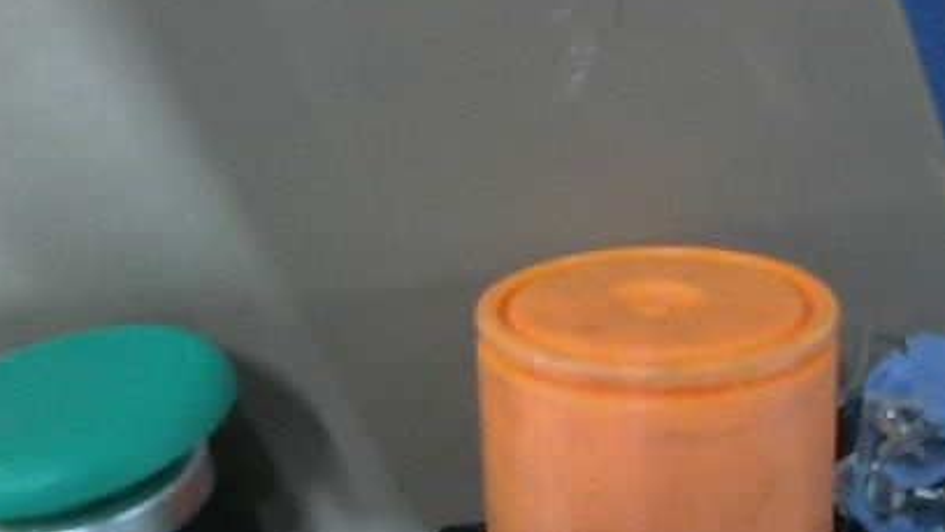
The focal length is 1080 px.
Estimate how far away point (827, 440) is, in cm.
13.4
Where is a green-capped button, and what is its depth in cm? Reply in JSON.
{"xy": [73, 417], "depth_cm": 12.9}
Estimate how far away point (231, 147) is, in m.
0.148
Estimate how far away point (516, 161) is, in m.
0.154
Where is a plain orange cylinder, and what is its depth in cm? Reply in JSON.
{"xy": [655, 382], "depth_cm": 12.1}
